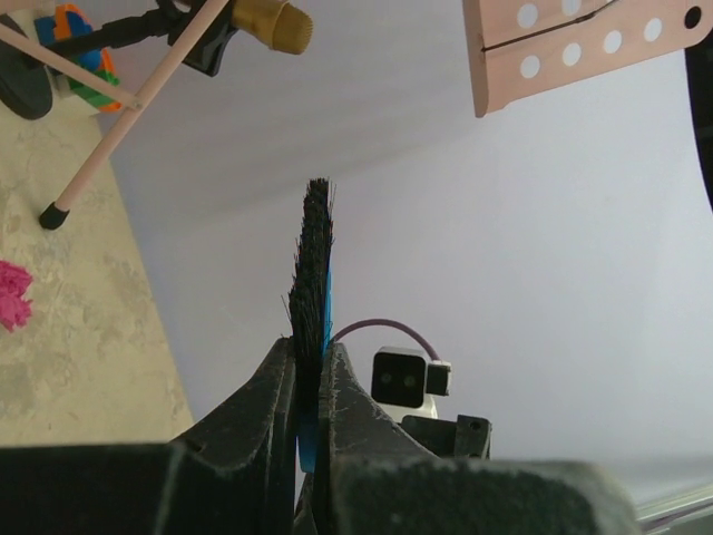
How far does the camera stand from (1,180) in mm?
412

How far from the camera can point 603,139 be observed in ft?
2.535

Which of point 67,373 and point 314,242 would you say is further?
point 67,373

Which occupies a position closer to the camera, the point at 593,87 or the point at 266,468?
the point at 266,468

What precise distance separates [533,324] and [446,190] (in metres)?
0.258

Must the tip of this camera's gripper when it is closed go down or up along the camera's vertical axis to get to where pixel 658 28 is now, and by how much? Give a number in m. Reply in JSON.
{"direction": "up", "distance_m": 0.252}

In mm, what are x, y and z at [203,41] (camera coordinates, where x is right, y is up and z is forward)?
(-153, 224, 469)

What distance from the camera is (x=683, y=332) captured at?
803mm

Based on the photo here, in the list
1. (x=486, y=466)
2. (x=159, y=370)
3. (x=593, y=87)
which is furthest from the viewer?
(x=593, y=87)

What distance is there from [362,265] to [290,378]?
632 mm

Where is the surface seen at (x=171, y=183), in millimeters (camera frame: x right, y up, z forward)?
(-279, 126, 707)

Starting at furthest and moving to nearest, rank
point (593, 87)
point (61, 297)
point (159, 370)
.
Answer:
point (593, 87)
point (159, 370)
point (61, 297)

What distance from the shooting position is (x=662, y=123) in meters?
0.784

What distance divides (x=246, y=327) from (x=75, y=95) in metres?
0.388

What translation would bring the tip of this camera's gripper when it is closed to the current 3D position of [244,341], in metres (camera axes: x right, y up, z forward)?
(-0.160, -0.089, 0.584)

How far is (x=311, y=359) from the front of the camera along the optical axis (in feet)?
0.450

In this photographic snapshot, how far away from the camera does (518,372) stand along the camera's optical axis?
779mm

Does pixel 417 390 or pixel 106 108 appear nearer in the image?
pixel 417 390

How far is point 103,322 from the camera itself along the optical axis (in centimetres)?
52.0

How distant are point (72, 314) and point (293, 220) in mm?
344

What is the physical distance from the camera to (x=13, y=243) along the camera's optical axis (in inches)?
15.94

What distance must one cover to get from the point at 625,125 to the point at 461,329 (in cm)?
41.7

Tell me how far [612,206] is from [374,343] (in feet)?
1.443

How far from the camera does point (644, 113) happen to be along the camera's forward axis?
779mm

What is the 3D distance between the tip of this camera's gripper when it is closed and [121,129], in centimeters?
38.4

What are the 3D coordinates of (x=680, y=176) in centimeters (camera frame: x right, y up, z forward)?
(52.5, 14.7, 79.4)

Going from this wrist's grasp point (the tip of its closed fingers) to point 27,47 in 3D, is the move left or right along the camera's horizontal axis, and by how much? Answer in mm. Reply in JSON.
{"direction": "left", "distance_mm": 262}
